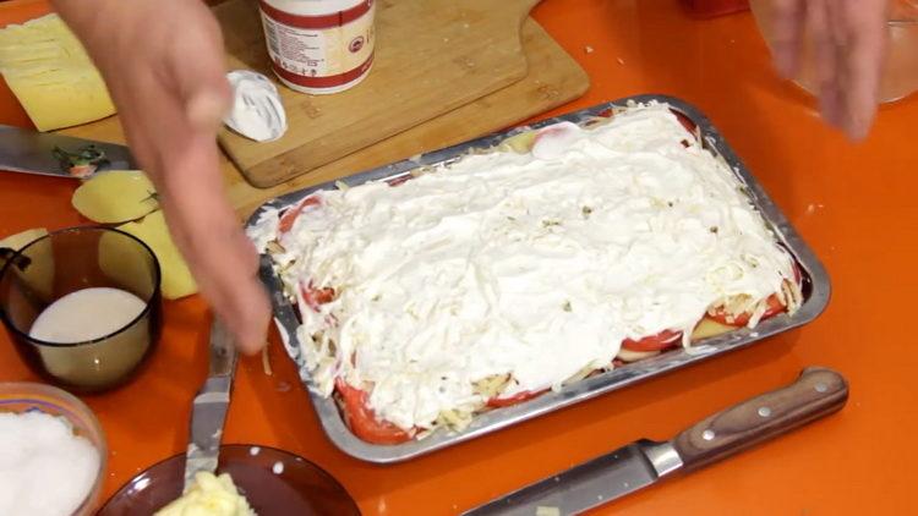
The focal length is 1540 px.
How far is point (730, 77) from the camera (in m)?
1.268
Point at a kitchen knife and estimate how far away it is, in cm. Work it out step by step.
Pixel: (211, 405)
Edges: (186, 489), (225, 327)
Size in pixels = √((225 − 186)² + (489 − 327)²) = 167 px
True size ≈ 11.0 cm
Depth = focal length × true size / size in pixels = 1540 × 11.0 / 167 = 101.4 cm
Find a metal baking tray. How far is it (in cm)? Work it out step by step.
Pixel: (591, 384)
Edges: (293, 355), (802, 242)
Size in pixels = √((802 − 293)² + (355 − 242)²) = 521 px
True size ≈ 34.5 cm
Depth = focal length × true size / size in pixels = 1540 × 34.5 / 521 = 102.0 cm
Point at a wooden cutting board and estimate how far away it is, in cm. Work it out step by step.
Pixel: (425, 137)
Edges: (69, 133), (586, 82)
Size in pixels = √((586 − 69)² + (133 − 82)²) = 520 px
True size ≈ 40.8 cm
Depth = focal length × true size / size in pixels = 1540 × 40.8 / 520 = 120.8 cm
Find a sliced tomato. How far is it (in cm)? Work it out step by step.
Pixel: (367, 417)
Edges: (334, 384), (398, 443)
Size in pixels = √((398 − 334)² + (443 − 384)²) = 87 px
True size ≈ 5.5 cm
Depth = focal length × true size / size in pixels = 1540 × 5.5 / 87 = 97.4 cm
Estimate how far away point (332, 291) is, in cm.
103.9
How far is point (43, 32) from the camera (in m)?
1.213
